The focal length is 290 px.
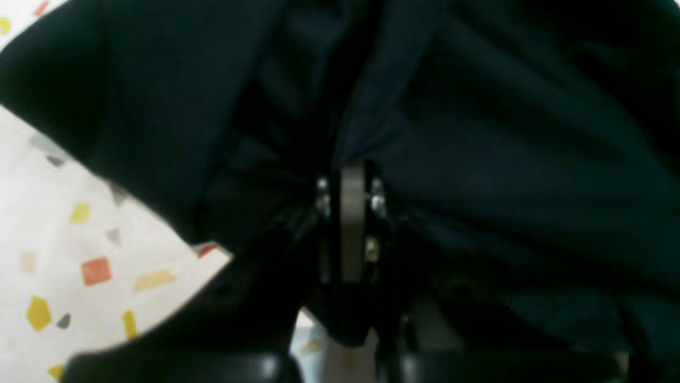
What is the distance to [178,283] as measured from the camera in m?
0.114

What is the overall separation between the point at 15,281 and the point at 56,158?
0.155 ft

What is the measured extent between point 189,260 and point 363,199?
75 millimetres

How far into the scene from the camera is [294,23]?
11.3cm

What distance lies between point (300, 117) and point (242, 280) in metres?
0.068

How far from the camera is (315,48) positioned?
112mm

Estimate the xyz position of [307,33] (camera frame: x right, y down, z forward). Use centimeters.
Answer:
(-1.5, -6.3, 11.3)

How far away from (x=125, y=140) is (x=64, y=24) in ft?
0.139

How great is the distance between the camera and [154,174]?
0.105m

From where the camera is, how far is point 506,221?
125 millimetres

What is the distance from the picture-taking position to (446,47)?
5.03 inches

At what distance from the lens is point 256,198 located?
4.30 inches

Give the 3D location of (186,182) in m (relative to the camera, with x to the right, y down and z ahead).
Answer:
(-0.059, -0.004, 0.106)

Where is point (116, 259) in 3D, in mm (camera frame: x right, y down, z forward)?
(-89, 25, 111)

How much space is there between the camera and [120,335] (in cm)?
10.7

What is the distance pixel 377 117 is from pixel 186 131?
7.4 centimetres

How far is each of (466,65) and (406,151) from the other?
48 mm

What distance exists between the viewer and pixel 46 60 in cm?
9.5
